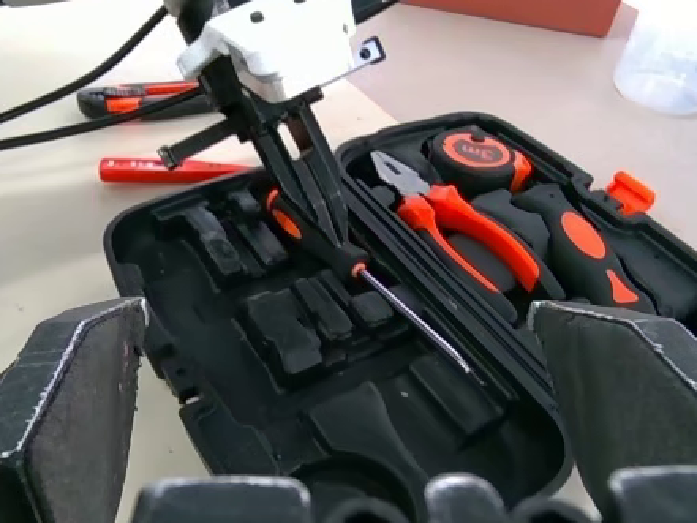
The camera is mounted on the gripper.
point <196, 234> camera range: 0.338 m
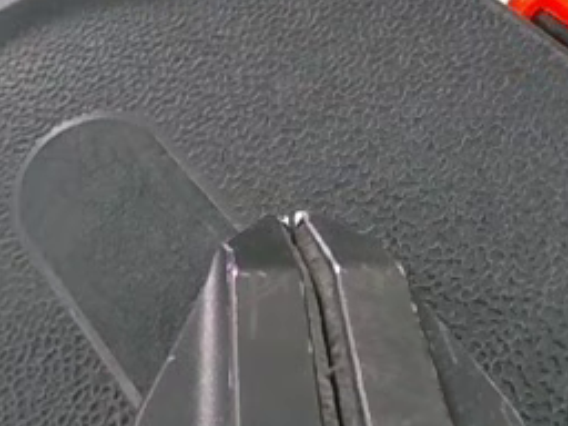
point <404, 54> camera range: 0.125 m
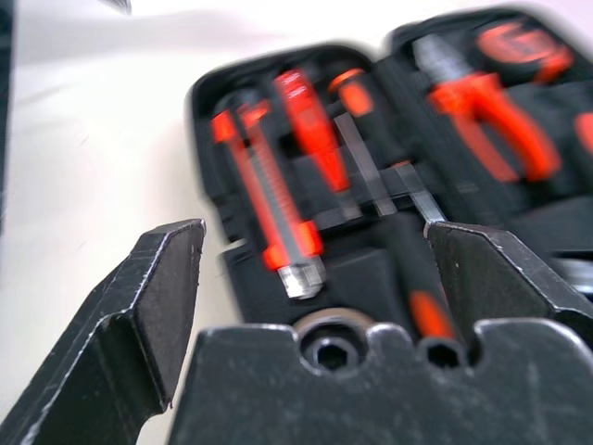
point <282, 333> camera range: 0.053 m
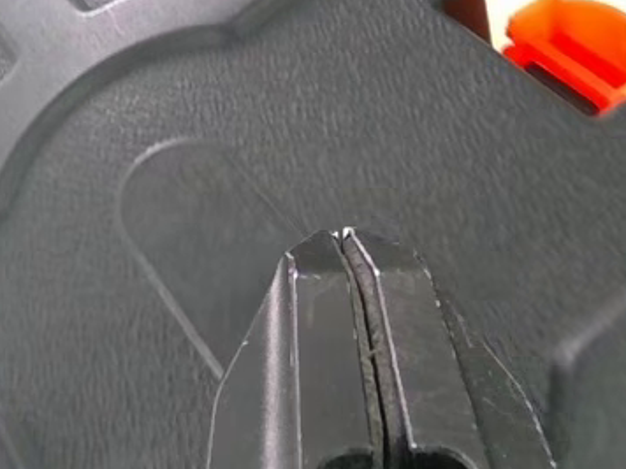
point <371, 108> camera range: 0.128 m
